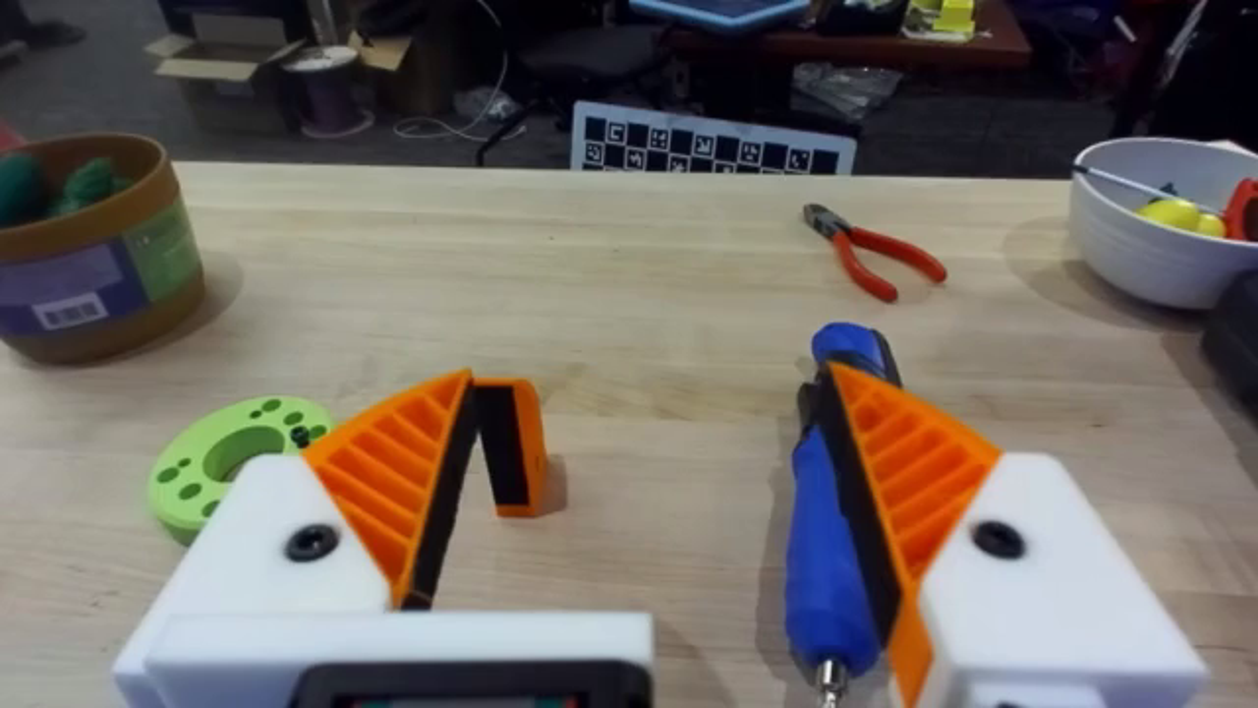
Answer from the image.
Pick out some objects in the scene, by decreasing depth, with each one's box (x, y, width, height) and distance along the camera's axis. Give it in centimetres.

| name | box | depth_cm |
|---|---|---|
| cardboard box | [348, 0, 116, 116] | 303.5 |
| cable spool | [283, 45, 92, 95] | 287.7 |
| cardboard box | [145, 16, 160, 118] | 280.3 |
| red-handled pliers | [804, 205, 143, 98] | 54.4 |
| white bowl | [1069, 138, 189, 171] | 43.1 |
| brown plastic pot | [0, 134, 204, 230] | 42.4 |
| green plastic ring | [147, 395, 185, 150] | 34.8 |
| blue electric screwdriver | [784, 323, 116, 385] | 26.3 |

